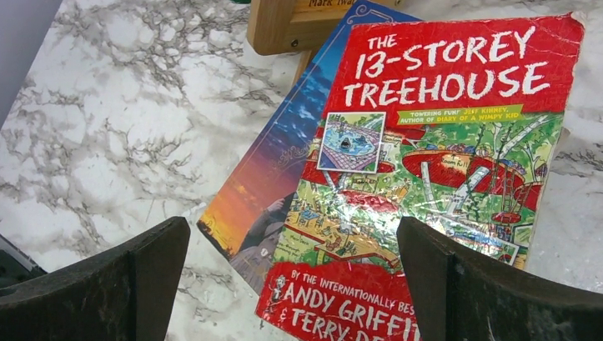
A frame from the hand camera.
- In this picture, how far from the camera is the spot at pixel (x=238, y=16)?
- 453 millimeters.
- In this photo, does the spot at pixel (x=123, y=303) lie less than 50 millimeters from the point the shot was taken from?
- No.
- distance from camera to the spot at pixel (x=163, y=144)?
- 450 millimeters.
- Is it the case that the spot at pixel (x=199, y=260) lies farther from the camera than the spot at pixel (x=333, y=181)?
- Yes.
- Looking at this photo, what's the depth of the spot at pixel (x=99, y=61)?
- 547 millimeters.
